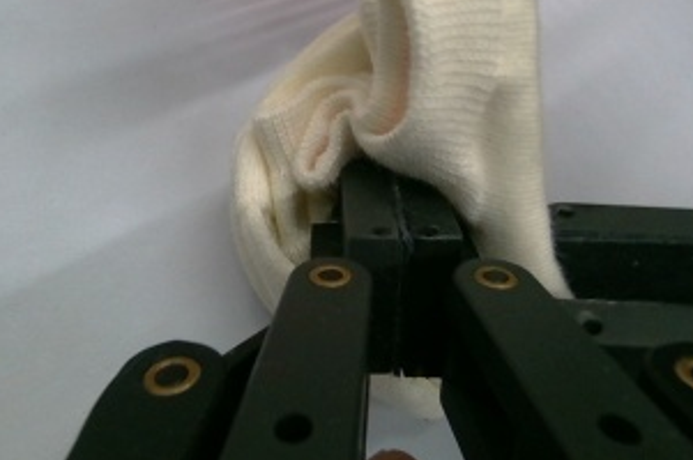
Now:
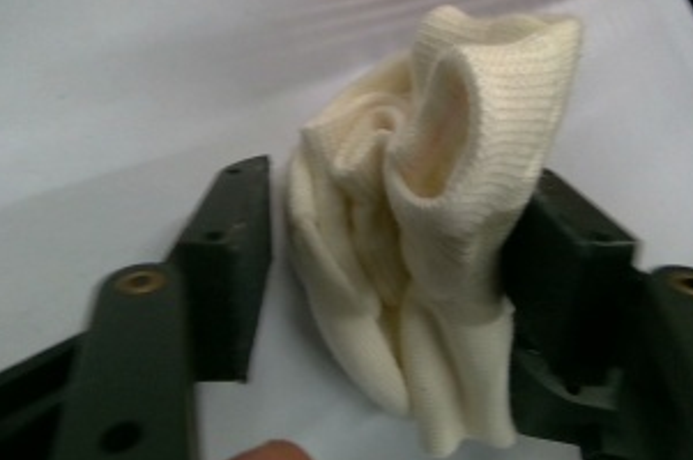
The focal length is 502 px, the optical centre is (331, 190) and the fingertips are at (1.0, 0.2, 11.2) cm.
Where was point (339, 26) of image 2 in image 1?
[262, 25]
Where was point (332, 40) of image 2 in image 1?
[255, 39]
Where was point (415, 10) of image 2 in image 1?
out of view
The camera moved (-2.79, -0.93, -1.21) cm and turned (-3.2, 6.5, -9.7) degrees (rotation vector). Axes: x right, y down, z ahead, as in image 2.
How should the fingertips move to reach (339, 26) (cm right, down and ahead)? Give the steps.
In image 1: (262, 25)
Lens distortion: small
Without the rotation = (262, 25) rotated by (3.2, -6.5, 9.7) degrees = (234, -25)
Disparity in x = 234 - 339 = -105 px
Pixels from centre = 234 - 331 = -97 px
Depth = (focal length · move right - pixels from centre · move ahead) / disparity = (502 · (-2.79) - (-97) · (-1.21)) / (-105) = (-1400.58 - 117.37) / (-105) = -1517.95 / (-105) = 14.5 cm
Right of the camera = (x - centre x) · depth / focal length = (339 - 331) · 14.5 / 502 = 0.2 cm
Down from the camera = (y - centre y) · depth / focal length = (26 - 190) · 14.5 / 502 = -4.7 cm
From the fingertips = (right, down, depth) - fingertips = (0.2, -4.7, 14.5) - (1.0, 0.2, 11.2) = (-0.8, -4.9, 3.3) cm
Between the fingers? no
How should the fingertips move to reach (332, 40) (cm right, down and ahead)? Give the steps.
In image 1: (255, 39)
Lens distortion: small
Without the rotation = (255, 39) rotated by (3.2, -6.5, 9.7) degrees = (224, -12)
Disparity in x = 224 - 332 = -108 px
Pixels from centre = 224 - 331 = -107 px
Depth = (focal length · move right - pixels from centre · move ahead) / disparity = (502 · (-2.79) - (-107) · (-1.21)) / (-108) = (-1400.58 - 129.47) / (-108) = -1530.05 / (-108) = 14.2 cm
Right of the camera = (x - centre x) · depth / focal length = (332 - 331) · 14.2 / 502 = 0.0 cm
Down from the camera = (y - centre y) · depth / focal length = (40 - 190) · 14.2 / 502 = -4.2 cm
From the fingertips = (right, down, depth) - fingertips = (0.0, -4.2, 14.2) - (1.0, 0.2, 11.2) = (-1.0, -4.4, 3.0) cm
Between the fingers? no
